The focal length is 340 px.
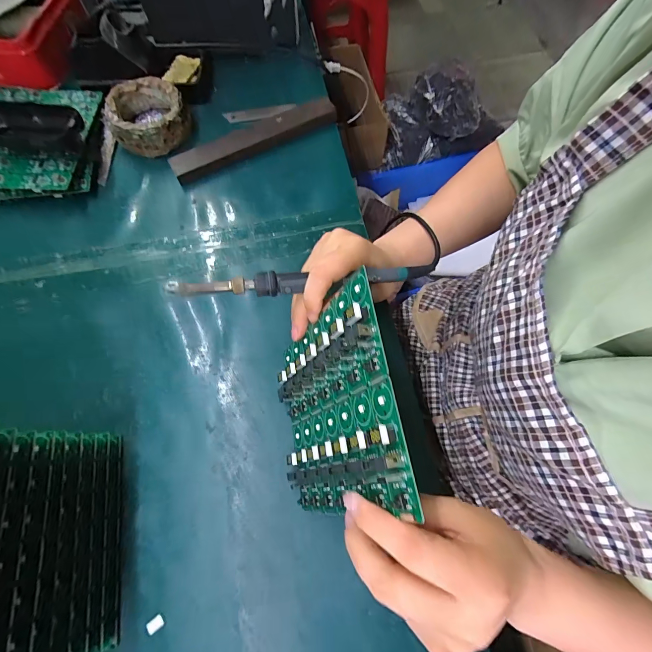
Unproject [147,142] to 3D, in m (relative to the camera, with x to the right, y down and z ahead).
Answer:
(-0.204, -0.209, 0.389)

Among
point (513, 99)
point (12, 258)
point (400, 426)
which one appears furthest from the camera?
point (513, 99)

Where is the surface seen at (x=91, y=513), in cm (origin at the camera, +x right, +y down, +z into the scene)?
(-17.5, 14.0, 25.6)

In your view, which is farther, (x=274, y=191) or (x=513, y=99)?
(x=513, y=99)

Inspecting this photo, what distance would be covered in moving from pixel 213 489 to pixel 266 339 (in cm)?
13.5

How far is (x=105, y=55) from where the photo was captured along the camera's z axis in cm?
38.5

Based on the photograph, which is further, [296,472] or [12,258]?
[12,258]

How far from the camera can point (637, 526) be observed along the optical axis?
0.162 meters

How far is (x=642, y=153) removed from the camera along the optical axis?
176 mm

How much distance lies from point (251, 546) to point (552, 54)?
2.296m

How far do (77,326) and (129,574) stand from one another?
224mm

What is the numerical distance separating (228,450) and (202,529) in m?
0.061

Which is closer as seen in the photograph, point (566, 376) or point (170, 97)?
point (566, 376)

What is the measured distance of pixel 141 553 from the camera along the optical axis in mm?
267

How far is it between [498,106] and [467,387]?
169.6 cm

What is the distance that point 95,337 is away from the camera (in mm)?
332

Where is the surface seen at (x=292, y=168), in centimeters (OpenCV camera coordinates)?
(-4.0, -18.6, 40.4)

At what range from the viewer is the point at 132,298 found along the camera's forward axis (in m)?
0.345

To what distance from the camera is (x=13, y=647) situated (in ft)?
0.640

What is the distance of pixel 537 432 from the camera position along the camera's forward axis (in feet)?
0.652

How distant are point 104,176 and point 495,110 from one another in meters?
1.709

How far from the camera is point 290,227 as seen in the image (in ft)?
1.233

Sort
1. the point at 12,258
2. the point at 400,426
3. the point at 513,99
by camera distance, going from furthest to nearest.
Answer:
the point at 513,99 → the point at 12,258 → the point at 400,426
